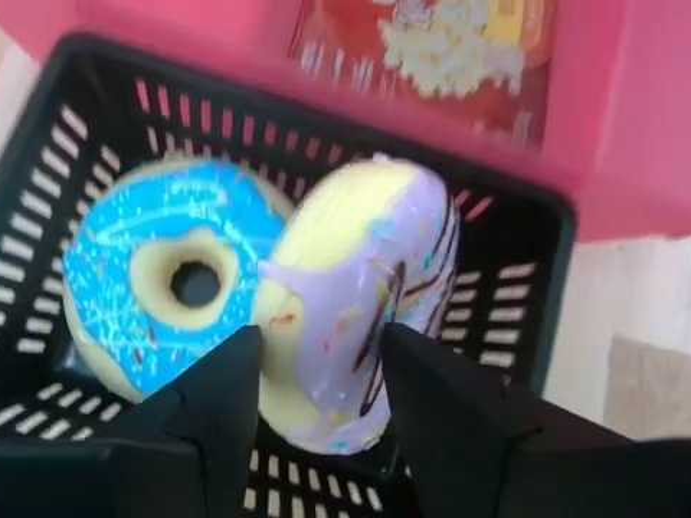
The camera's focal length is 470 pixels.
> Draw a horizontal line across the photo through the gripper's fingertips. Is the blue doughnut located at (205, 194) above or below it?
above
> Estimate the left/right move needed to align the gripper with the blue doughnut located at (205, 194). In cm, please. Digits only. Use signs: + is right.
-3.5
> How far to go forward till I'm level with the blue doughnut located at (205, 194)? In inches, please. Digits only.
2.0
